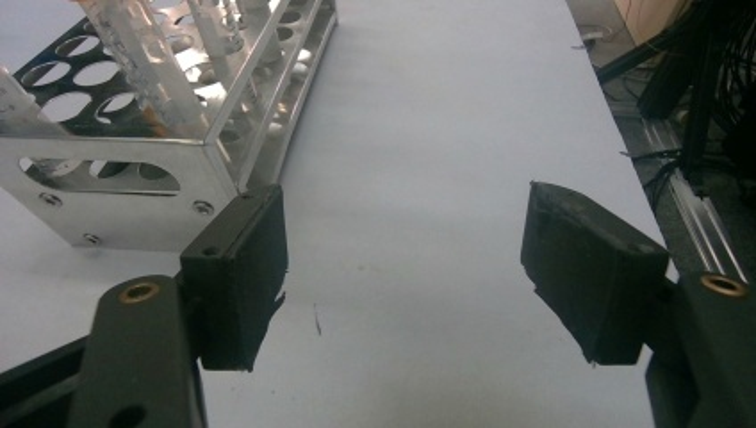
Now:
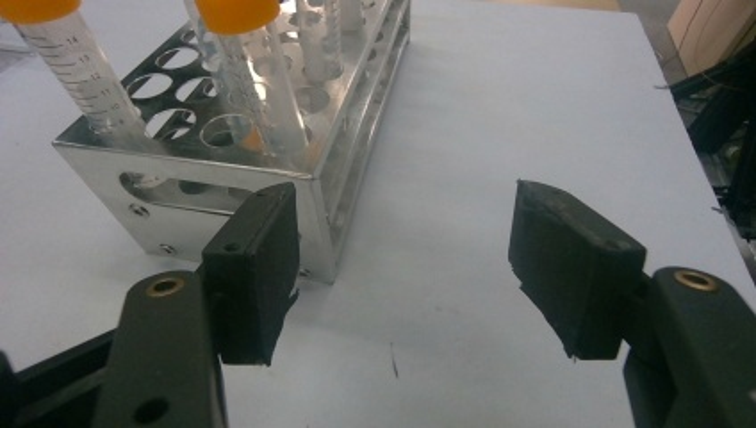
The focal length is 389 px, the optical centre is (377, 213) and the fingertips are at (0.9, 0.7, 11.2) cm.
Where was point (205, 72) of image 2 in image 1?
[105, 56]
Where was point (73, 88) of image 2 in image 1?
out of view
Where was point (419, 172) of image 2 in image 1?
[345, 144]
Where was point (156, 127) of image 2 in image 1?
[51, 111]
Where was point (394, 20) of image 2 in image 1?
[313, 1]
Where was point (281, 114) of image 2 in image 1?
[166, 83]
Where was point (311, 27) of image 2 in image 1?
[208, 7]
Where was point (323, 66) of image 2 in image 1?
[223, 42]
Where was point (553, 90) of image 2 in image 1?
[479, 59]
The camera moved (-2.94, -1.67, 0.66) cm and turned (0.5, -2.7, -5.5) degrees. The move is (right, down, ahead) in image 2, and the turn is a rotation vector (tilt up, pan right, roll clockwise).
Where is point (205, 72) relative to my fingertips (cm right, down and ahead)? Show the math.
Match in image 1: (105, 56)
Lens distortion: small
Corrected for the turn = (105, 56) rotated by (-0.5, 2.7, 5.5) degrees = (148, 41)
Shift in x = 148 − 205 = -57 px
Pixels from centre = 148 − 377 = -229 px
Depth = (focal length × move right − pixels from centre × move ahead) / shift = (389 × (-2.94) − (-229) × 0.66) / (-57) = (-1143.66 − (-151.14)) / (-57) = -992.52 / (-57) = 17.4 cm
Right of the camera = (x − centre x) × depth / focal length = (205 − 377) × 17.4 / 389 = -7.7 cm
Down from the camera = (y − centre y) × depth / focal length = (72 − 213) × 17.4 / 389 = -6.3 cm
Offset = (right, down, depth) − fingertips = (-7.7, -6.3, 17.4) − (0.9, 0.7, 11.2) = (-8.6, -7.0, 6.2) cm
Would the fingertips close on that exact spot? no
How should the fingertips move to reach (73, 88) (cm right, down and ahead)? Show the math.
Match in image 1: out of view, so can't triangulate
Depth by eye ≈ 12.9 cm
Right of the camera = (x − centre x) × depth / focal length = (73 − 377) × 12.9 / 389 = -10.1 cm
Down from the camera = (y − centre y) × depth / focal length = (88 − 213) × 12.9 / 389 = -4.1 cm
Offset = (right, down, depth) − fingertips = (-10.1, -4.1, 12.9) − (0.9, 0.7, 11.2) = (-11.0, -4.8, 1.7) cm
Would the fingertips close on that exact spot? no
